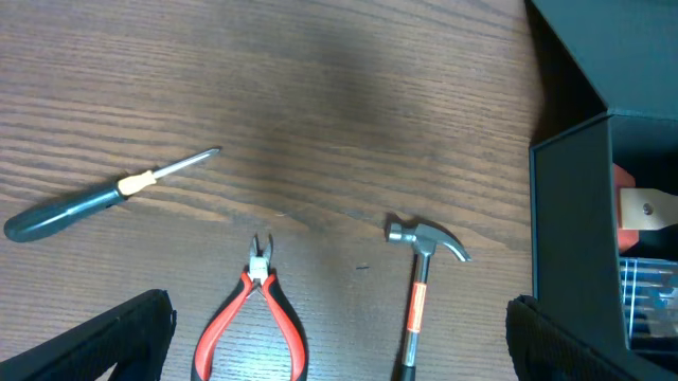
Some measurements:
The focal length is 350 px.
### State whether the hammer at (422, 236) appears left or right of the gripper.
Right.

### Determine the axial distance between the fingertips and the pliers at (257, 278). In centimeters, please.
Roughly 12.6 centimeters.

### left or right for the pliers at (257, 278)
Left.

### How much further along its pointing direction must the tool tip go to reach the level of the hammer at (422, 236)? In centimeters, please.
Roughly 15.1 centimeters.

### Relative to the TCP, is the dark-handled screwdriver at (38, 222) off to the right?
No.

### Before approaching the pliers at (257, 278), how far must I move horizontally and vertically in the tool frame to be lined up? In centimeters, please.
Left: 6.0 centimeters, down: 9.6 centimeters.

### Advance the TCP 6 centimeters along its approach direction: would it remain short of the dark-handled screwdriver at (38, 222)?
Yes.

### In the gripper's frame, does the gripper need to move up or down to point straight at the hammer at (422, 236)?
Down.

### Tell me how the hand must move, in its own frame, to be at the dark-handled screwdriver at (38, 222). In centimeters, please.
Left: 20.5 centimeters, down: 4.9 centimeters, forward: 12.7 centimeters.

